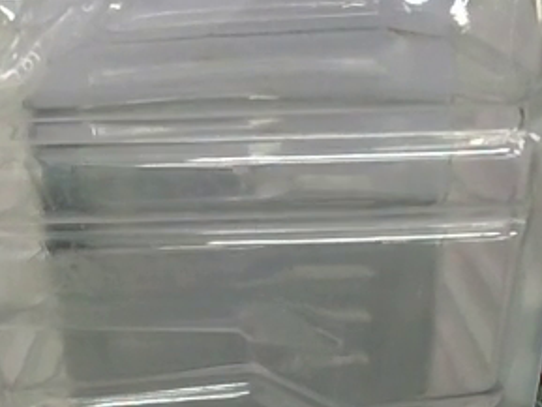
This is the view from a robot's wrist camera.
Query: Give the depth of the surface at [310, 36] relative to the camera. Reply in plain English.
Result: Around 8.3 centimeters.
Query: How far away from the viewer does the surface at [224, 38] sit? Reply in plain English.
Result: It's 8.3 centimeters away.
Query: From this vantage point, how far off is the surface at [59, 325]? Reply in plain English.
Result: Close to 9.0 centimeters.
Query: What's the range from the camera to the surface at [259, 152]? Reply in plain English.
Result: Its depth is about 8.5 centimeters.
